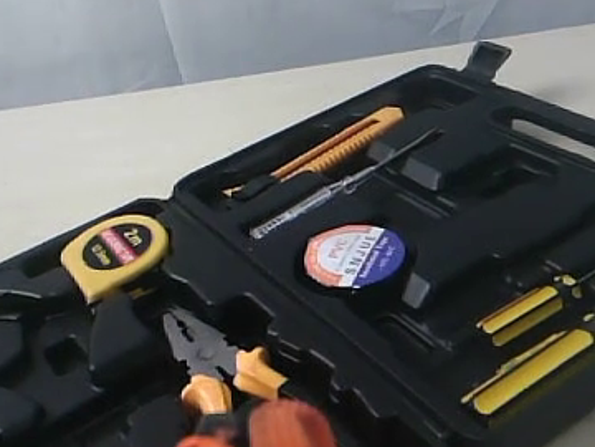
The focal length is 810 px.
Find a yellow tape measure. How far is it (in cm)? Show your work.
Location: (124, 245)
Edge pixels: (73, 276), (161, 223)
Apparent size = sqrt((161 - 73)^2 + (276 - 223)^2) = 103 px
Actual size: about 5.6 cm
Distance from the camera = focal length * actual size / apparent size = 810 * 5.6 / 103 = 44.0 cm
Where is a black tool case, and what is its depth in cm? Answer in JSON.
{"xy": [498, 211], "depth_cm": 40.9}
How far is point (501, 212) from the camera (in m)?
0.407
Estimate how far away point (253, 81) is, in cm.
68.7
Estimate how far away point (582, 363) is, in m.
0.341
